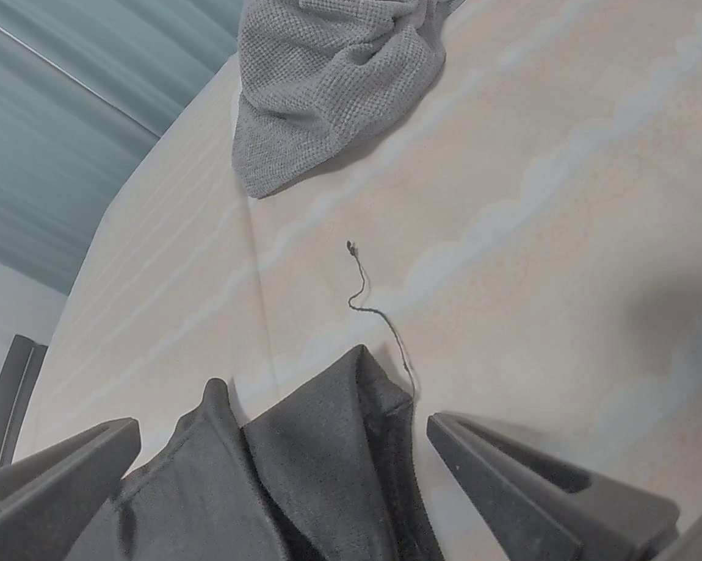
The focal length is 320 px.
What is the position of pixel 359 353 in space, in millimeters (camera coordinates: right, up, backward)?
(4, -26, -112)

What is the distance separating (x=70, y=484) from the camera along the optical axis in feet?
0.146

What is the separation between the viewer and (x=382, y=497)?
8.7 cm

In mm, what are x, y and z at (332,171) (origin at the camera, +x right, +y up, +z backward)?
(-10, 67, -190)

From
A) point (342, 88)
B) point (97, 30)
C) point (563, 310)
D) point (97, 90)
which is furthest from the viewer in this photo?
point (97, 90)

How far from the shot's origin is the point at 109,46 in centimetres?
85.9

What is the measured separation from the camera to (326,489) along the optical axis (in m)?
0.092

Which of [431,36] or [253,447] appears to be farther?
[431,36]

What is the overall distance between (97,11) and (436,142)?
5.057ft

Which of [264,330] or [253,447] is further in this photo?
[264,330]

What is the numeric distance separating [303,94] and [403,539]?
0.652 ft

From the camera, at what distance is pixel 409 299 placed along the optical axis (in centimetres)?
12.5

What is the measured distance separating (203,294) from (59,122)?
1672mm

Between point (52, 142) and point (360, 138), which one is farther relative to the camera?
point (52, 142)

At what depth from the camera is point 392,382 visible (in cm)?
11.1

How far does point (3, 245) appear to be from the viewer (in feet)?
4.308

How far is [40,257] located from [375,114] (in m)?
2.507

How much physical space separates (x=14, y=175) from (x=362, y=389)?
2.156 meters

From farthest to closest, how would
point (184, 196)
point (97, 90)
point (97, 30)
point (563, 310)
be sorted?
point (97, 90)
point (97, 30)
point (184, 196)
point (563, 310)

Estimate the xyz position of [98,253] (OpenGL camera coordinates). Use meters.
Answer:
(-0.700, 0.073, -0.702)

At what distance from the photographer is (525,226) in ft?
0.361

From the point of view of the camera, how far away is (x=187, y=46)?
991 mm

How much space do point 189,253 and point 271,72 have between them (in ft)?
0.580
